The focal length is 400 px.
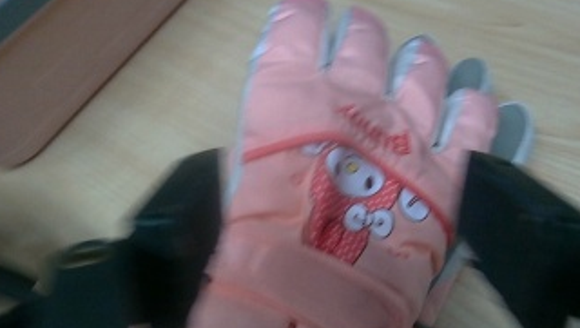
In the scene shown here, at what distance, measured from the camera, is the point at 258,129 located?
14.3 centimetres

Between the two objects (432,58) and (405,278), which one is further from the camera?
(432,58)

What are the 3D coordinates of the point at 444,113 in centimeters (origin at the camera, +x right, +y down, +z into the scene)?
(6.6, -2.2, 16.5)

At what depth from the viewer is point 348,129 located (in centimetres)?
13.9

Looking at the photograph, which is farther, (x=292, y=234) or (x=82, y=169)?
(x=82, y=169)

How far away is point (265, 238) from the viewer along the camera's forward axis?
12.6 cm

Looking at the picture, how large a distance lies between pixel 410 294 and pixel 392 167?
44mm

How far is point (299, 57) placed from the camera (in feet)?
0.504

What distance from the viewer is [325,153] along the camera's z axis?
0.137m

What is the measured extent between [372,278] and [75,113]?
0.248 metres

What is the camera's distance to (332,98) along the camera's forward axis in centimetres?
14.3

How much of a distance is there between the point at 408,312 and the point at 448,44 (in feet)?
0.630

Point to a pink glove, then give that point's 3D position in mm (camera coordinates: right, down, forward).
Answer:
(345,207), at (19, 15, 137)

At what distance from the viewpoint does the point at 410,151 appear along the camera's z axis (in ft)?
0.473

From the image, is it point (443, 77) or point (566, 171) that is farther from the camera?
point (566, 171)

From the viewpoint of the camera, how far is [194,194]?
78 millimetres

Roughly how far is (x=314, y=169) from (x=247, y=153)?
1.01 inches

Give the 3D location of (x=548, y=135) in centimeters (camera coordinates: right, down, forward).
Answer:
(14.2, -1.6, 21.1)
